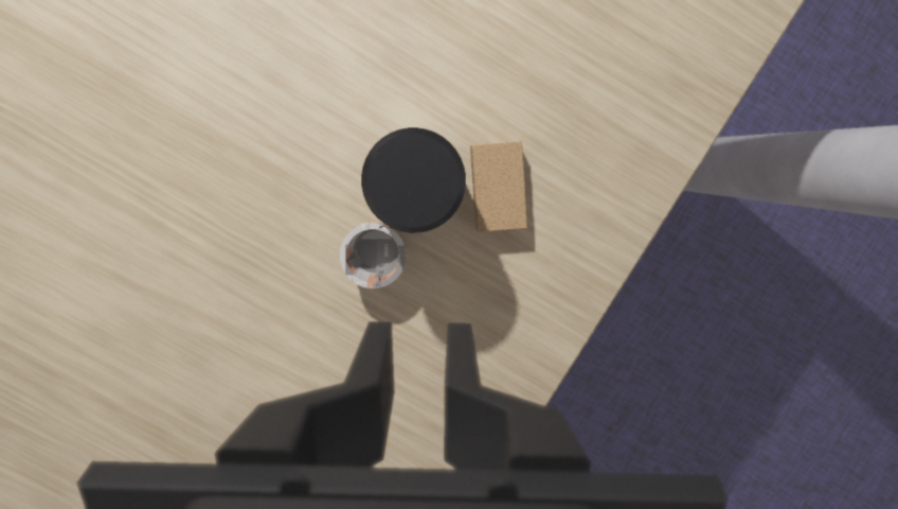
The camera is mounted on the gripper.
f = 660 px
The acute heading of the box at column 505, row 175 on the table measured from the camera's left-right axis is 86°.
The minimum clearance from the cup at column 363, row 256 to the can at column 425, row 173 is 0.4 in.
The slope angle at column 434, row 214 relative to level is 1°.
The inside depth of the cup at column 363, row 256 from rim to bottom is 1.4 in.
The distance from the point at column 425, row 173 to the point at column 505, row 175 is 4.5 in.
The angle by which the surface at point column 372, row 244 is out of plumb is 90°.
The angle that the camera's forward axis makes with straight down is 9°.
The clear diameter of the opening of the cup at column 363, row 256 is 1.6 in.
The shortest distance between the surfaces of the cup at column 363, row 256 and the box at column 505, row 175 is 2.3 in.
